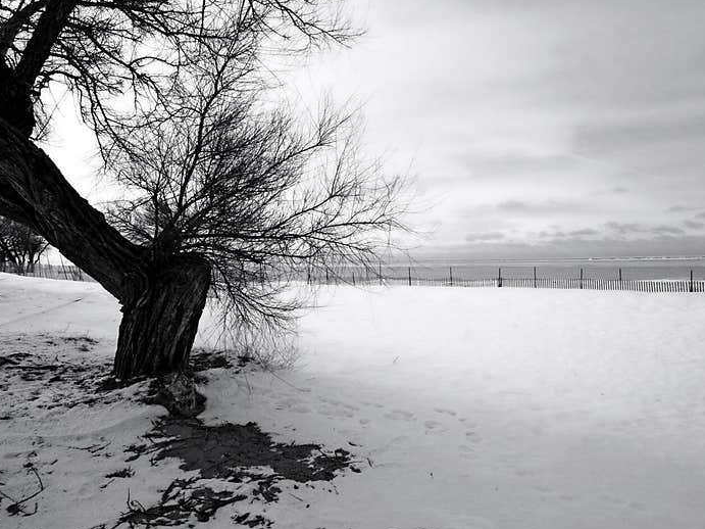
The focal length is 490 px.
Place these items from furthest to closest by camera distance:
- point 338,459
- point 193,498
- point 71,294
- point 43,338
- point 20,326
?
point 71,294 → point 20,326 → point 43,338 → point 338,459 → point 193,498

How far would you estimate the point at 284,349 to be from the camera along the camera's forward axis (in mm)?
10166

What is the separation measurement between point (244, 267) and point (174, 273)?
3.18 feet

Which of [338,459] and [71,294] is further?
[71,294]

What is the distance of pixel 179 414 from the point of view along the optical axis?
5.95 m

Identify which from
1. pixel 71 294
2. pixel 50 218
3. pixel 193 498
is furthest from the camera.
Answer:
pixel 71 294

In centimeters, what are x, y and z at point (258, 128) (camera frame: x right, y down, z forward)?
(-129, -187, 685)

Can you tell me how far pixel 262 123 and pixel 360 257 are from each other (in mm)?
2310

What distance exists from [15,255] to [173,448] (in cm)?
6264

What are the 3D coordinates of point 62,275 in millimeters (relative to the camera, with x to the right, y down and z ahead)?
(-29058, 1106, 50236)

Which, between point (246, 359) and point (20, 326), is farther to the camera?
point (20, 326)

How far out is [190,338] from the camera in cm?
720

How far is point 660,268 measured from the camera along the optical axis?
7524cm

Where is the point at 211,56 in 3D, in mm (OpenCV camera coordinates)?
(-1971, -2908, 7030)

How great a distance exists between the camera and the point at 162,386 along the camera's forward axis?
252 inches

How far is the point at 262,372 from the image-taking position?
839 centimetres

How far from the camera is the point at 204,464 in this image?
186 inches

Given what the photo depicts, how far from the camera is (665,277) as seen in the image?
171ft

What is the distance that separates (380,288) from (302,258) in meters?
24.0

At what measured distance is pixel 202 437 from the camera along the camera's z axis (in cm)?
540

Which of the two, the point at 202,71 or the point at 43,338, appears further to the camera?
the point at 43,338

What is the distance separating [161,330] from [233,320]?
1203 millimetres

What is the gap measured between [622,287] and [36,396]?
1271 inches
